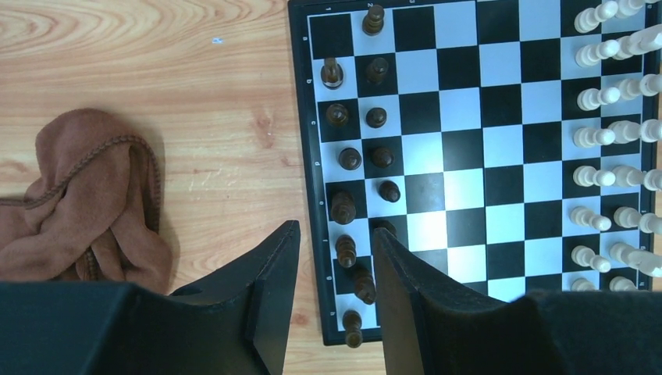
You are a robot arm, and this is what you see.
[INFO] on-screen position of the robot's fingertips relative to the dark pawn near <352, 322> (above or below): above
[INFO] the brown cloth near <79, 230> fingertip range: 20.9 centimetres
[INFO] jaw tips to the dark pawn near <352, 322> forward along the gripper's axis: 1.3 centimetres
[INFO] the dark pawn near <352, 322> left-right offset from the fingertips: right by 1.3 centimetres
